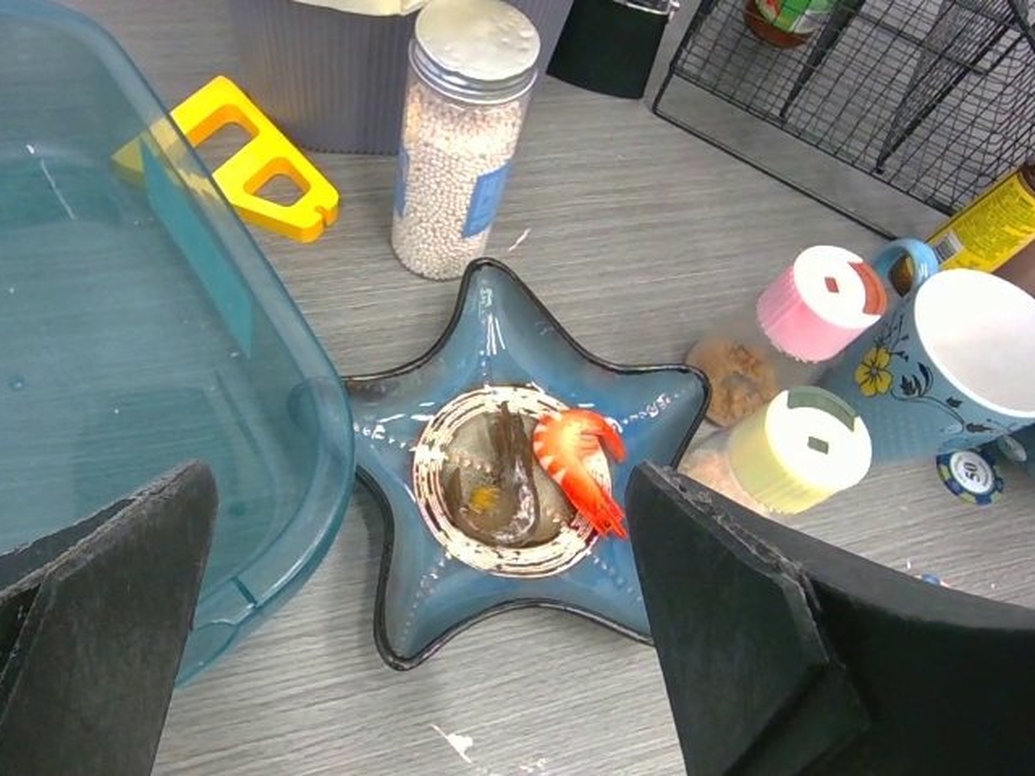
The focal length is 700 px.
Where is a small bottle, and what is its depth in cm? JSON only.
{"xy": [476, 44], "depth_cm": 30.3}
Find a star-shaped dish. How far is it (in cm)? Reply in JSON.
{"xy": [503, 356], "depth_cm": 38.6}
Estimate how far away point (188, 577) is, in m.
0.129
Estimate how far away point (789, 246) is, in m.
0.481
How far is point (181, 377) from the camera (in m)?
0.375
